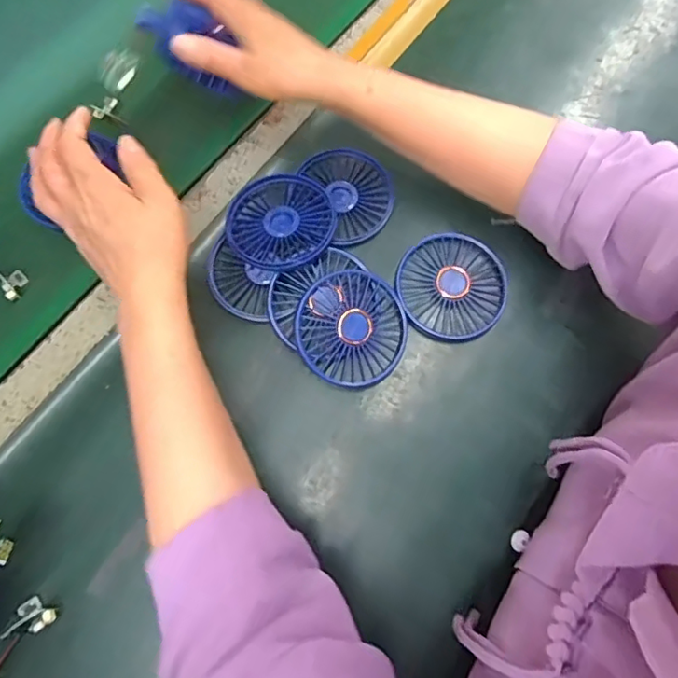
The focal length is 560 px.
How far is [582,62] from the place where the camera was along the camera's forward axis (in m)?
0.49

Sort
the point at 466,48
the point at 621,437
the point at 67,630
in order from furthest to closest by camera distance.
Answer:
the point at 466,48 > the point at 67,630 > the point at 621,437

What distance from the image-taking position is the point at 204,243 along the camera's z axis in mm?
450

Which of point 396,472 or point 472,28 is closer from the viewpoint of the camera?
point 396,472

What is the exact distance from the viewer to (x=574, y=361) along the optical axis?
44.6 centimetres

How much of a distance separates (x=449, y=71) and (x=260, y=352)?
1.057ft

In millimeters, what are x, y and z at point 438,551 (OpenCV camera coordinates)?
(69, 141, 418)

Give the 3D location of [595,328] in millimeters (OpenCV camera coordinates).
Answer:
(203, -12, 450)

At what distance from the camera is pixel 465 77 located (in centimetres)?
50.5

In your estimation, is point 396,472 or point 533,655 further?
point 396,472

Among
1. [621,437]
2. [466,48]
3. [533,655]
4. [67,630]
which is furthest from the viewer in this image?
[466,48]

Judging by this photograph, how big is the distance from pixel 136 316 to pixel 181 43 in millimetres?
199

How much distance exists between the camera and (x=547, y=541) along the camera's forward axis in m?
0.34

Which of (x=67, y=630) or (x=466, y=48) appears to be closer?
(x=67, y=630)

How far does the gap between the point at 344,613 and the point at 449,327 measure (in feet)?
0.69

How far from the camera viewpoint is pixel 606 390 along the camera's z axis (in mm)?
437

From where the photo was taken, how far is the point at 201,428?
0.34m

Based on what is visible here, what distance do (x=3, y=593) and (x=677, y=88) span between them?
67.3 cm

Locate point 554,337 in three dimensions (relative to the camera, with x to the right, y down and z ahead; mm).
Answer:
(171, -5, 453)

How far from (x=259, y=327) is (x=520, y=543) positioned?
0.755ft

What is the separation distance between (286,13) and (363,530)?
58.2 cm

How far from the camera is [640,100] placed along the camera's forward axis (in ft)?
1.58

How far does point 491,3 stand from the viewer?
508 mm
